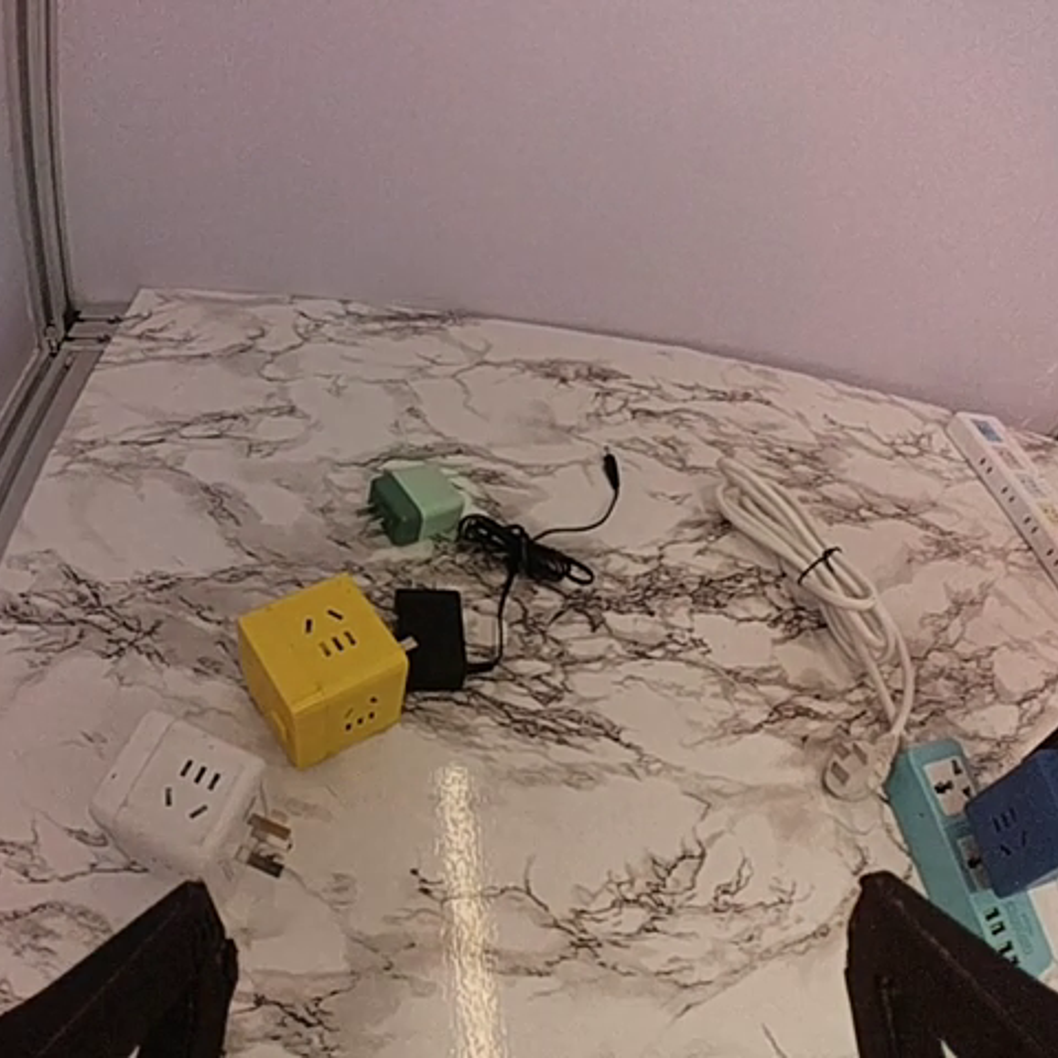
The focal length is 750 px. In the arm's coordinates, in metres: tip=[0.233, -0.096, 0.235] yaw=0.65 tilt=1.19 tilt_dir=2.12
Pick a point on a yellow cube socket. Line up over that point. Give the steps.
Yellow cube socket: pixel (322, 660)
Spot straight below the gripper: (405, 1042)
Error right in the image ≈ -0.052 m
Error up in the image ≈ 0.150 m
Image right, in the arm's axes = (cos(yaw), sin(yaw)) = (cos(0.65), sin(0.65)) = (0.796, 0.605)
Image up, in the arm's axes = (-sin(yaw), cos(yaw)) = (-0.605, 0.796)
Move = error right * image right + error up * image up = -0.052 * (0.796, 0.605) + 0.150 * (-0.605, 0.796) = (-0.132, 0.088) m
Target = tip + move = (0.233, -0.096) + (-0.132, 0.088) = (0.101, -0.008) m
Distance to move = sqrt((-0.132)^2 + 0.088^2) = 0.159 m
Lined up to begin with (within 0.02 m)? 0.159 >= 0.02, so no
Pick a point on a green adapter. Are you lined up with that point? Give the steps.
Green adapter: pixel (415, 501)
Spot straight below the gripper: (405, 1042)
Error right in the image ≈ -0.021 m
Error up in the image ≈ 0.286 m
Image right, in the arm's axes = (cos(yaw), sin(yaw)) = (cos(0.65), sin(0.65)) = (0.796, 0.605)
Image up, in the arm's axes = (-sin(yaw), cos(yaw)) = (-0.605, 0.796)
Move = error right * image right + error up * image up = -0.021 * (0.796, 0.605) + 0.286 * (-0.605, 0.796) = (-0.190, 0.215) m
Target = tip + move = (0.233, -0.096) + (-0.190, 0.215) = (0.043, 0.119) m
Distance to move = sqrt((-0.190)^2 + 0.215^2) = 0.287 m
Lined up (within 0.02 m)? 0.287 >= 0.02, so no
